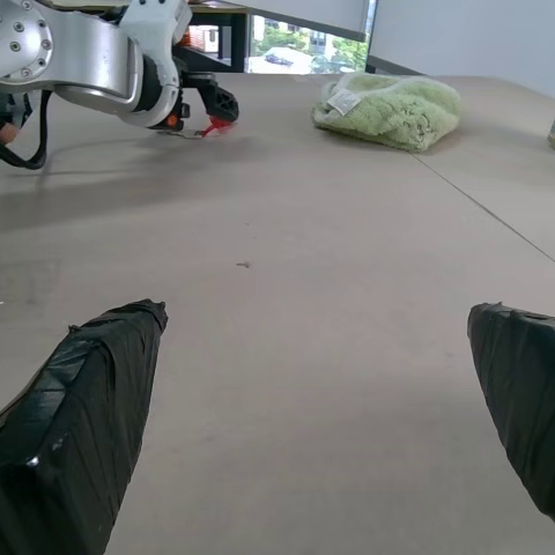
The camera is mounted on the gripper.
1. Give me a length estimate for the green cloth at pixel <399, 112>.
14.7 centimetres.
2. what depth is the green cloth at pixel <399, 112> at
44.7 centimetres.
